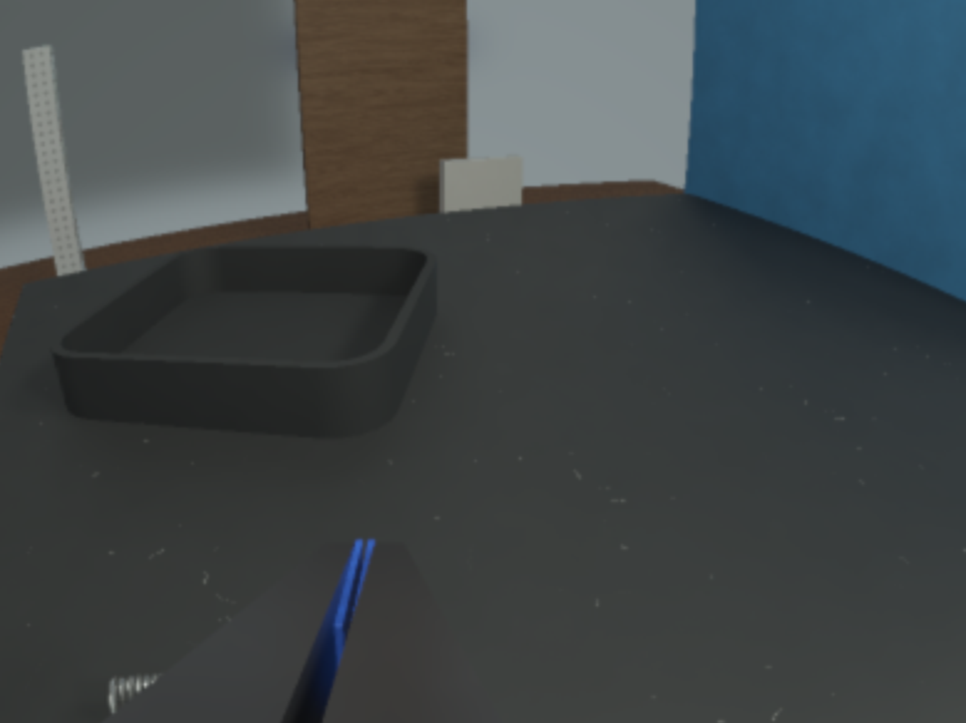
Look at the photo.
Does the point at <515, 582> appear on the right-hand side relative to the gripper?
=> Yep.
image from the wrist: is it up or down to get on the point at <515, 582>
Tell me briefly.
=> Go down to aim at the point at <515, 582>.
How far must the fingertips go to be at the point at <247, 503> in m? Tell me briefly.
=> Distance is 0.258 meters.
